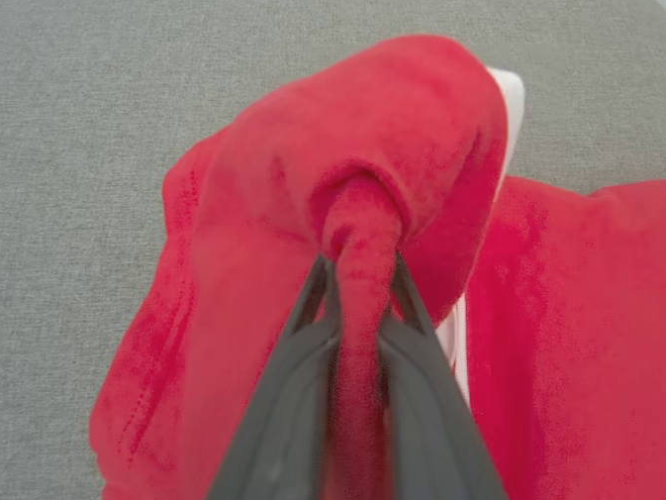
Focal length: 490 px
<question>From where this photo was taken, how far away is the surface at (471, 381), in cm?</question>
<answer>19.2</answer>
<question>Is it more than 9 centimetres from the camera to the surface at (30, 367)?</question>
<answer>Yes</answer>
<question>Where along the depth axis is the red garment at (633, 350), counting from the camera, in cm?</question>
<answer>19.0</answer>
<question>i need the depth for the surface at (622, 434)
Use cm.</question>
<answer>17.9</answer>
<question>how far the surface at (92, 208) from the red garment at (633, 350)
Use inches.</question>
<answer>9.8</answer>
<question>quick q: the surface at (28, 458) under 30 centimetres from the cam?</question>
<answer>Yes</answer>
